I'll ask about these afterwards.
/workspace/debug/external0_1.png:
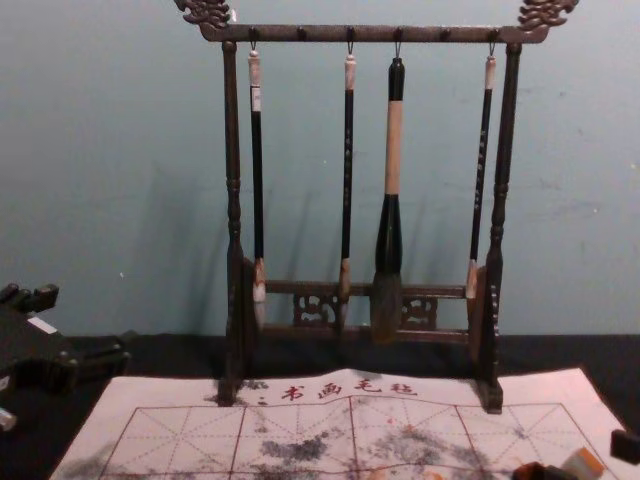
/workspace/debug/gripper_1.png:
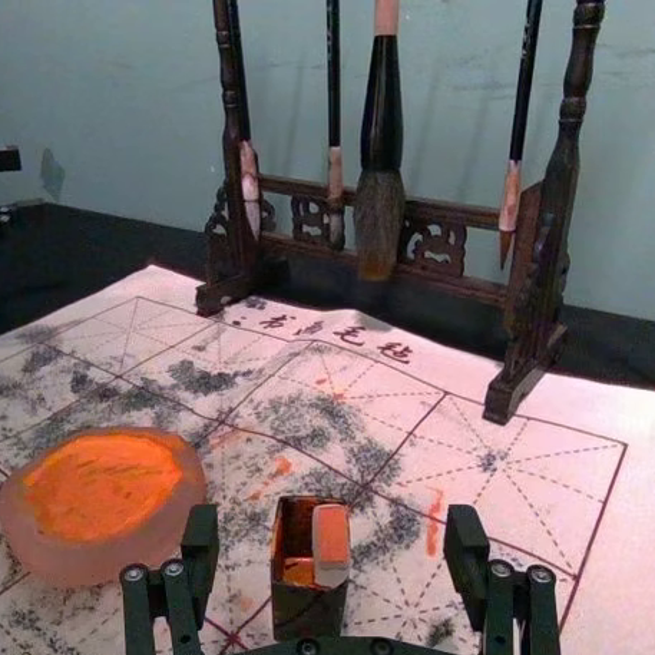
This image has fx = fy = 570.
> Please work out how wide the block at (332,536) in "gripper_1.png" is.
About 0.5in.
